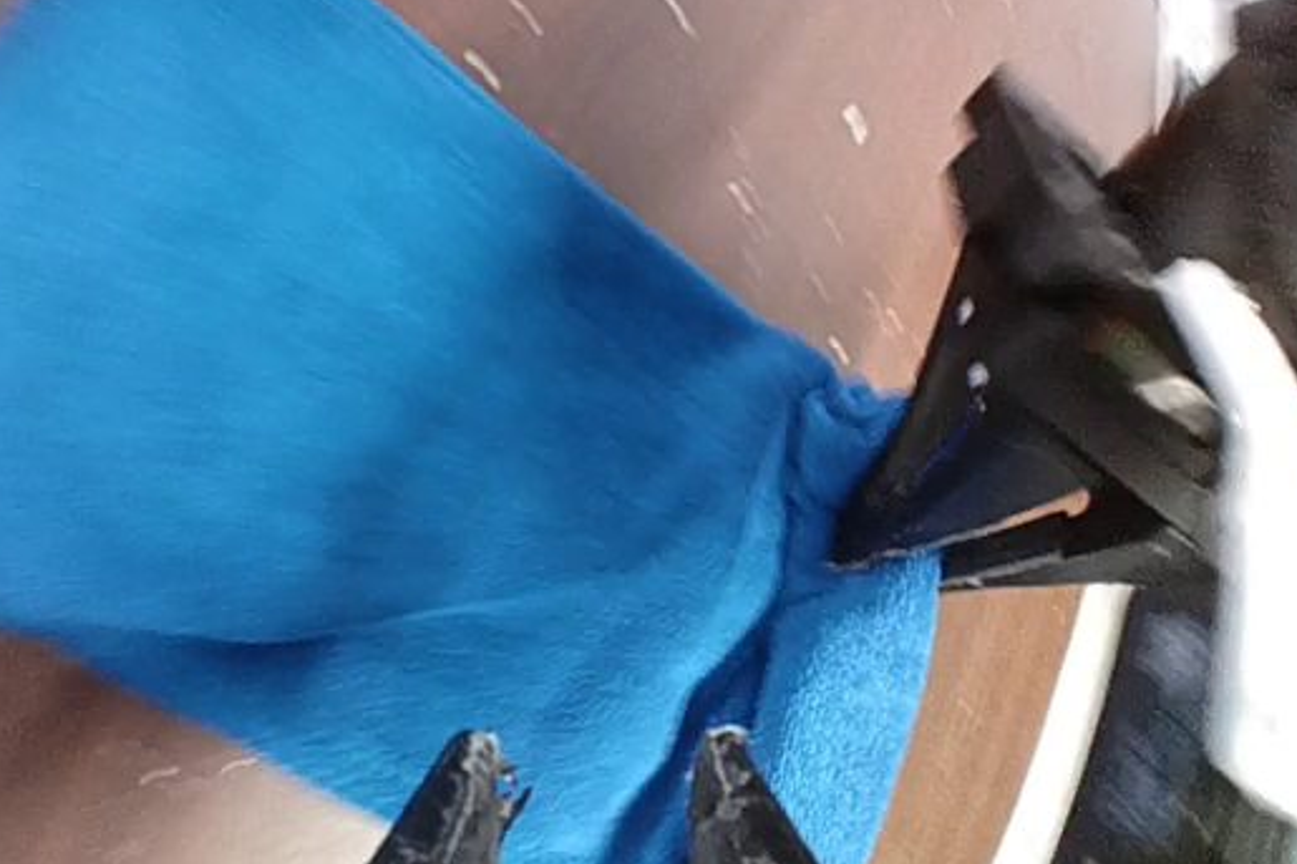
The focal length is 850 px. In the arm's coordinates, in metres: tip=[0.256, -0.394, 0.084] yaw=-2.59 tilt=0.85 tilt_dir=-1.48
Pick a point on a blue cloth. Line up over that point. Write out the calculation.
Blue cloth: pixel (220, 346)
Spot straight below the gripper: (442, 707)
Error right in the picture: about -0.046 m
Error up in the picture: about 0.062 m
Picture right, in the arm's axes = (cos(yaw), sin(yaw)) = (cos(-2.59), sin(-2.59)) = (-0.852, -0.524)
Picture up, in the arm's axes = (-sin(yaw), cos(yaw)) = (0.524, -0.852)
Move = error right * picture right + error up * picture up = -0.046 * (-0.852, -0.524) + 0.062 * (0.524, -0.852) = (0.072, -0.029) m
Goal = tip + move = (0.256, -0.394) + (0.072, -0.029) = (0.328, -0.423) m
Length of the move = sqrt(0.072^2 + (-0.029)^2) = 0.078 m
Lined up before the move (within 0.02 m)? 0.078 >= 0.02, so no
